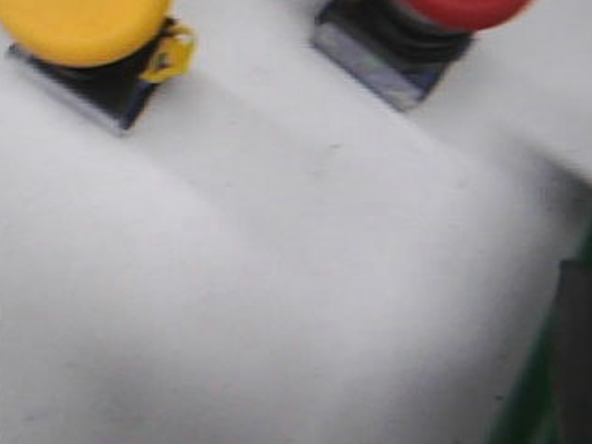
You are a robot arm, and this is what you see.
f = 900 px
<question>What depth would a depth sensor at the camera report for pixel (309, 258)? Answer in a sentence.</question>
<answer>I'd say 25.3cm.</answer>
<question>Need depth of pixel (32, 248) from the camera. Tell me briefly.</question>
<answer>Around 24.2cm.</answer>
<question>How much distance separates the camera from pixel (313, 197)? Answer in a sentence.</question>
<answer>It's about 25.6cm away.</answer>
<question>Estimate depth: pixel (493, 185). Answer in a sentence.</question>
<answer>The depth is 26.4cm.</answer>
<question>distance from camera to pixel (420, 319)? Tell me briefly.</question>
<answer>25.5cm.</answer>
<question>Estimate depth: pixel (393, 208). Answer in a sentence.</question>
<answer>Pixel (393, 208) sits about 25.9cm away.</answer>
